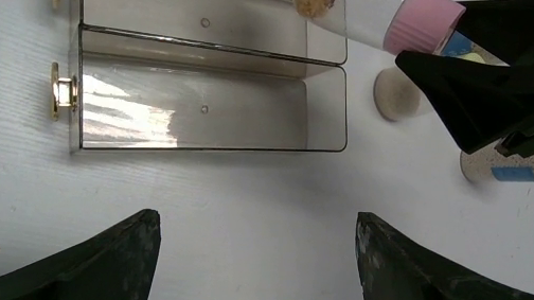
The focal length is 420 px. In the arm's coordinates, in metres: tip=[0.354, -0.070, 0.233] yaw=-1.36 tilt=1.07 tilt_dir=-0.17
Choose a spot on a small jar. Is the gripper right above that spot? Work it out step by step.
Small jar: pixel (395, 13)
Spot straight below the gripper: (114, 210)
Error right in the image ≈ 0.132 m
Error up in the image ≈ 0.128 m
Image right, in the arm's axes = (cos(yaw), sin(yaw)) = (cos(-1.36), sin(-1.36)) = (0.209, -0.978)
Image up, in the arm's axes = (-sin(yaw), cos(yaw)) = (0.978, 0.209)
Move = error right × image right + error up × image up = 0.132 × (0.209, -0.978) + 0.128 × (0.978, 0.209) = (0.153, -0.102) m
Goal = tip + move = (0.354, -0.070) + (0.153, -0.102) = (0.507, -0.172) m
Distance to move = √(0.153² + (-0.102)²) = 0.184 m
Lined up (within 0.02 m)? 0.184 ≥ 0.02, so no
